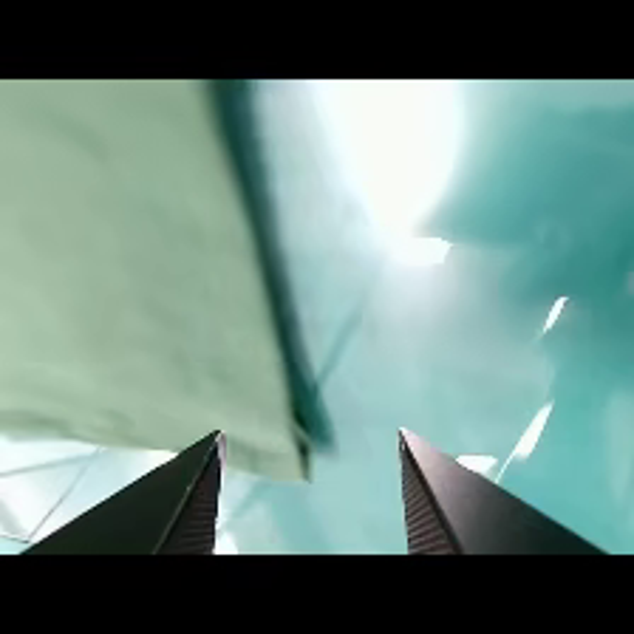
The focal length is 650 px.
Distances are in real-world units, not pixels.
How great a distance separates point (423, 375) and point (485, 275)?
0.048 metres

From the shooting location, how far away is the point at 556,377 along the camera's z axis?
215 mm

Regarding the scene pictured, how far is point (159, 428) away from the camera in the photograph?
33.5cm

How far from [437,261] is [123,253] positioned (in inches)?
5.15

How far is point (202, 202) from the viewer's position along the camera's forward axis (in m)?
0.236

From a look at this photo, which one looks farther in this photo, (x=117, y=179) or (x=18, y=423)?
(x=18, y=423)

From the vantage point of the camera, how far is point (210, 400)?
303mm

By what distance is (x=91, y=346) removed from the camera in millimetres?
319

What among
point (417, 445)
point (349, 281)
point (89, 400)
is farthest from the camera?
point (89, 400)

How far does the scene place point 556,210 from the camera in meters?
0.184

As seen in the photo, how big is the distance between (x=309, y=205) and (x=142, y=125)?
6.6cm

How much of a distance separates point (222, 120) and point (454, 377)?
0.120 metres

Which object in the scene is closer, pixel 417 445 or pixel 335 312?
pixel 417 445

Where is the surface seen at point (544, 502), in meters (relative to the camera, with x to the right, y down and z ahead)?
(0.104, 0.058, 0.250)

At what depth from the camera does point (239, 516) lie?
1.143 feet

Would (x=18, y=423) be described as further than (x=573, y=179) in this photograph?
Yes

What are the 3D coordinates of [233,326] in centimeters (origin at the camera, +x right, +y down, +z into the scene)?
(-1.7, -1.0, 26.8)

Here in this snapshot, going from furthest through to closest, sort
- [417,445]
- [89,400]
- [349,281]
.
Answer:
1. [89,400]
2. [349,281]
3. [417,445]

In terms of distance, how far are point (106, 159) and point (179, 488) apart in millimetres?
157

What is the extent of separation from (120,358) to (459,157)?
190 mm

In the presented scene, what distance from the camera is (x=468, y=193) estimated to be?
7.59 inches

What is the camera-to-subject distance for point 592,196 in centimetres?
17.8

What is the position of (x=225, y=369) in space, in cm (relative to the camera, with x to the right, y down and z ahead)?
(-2.2, 0.8, 28.6)
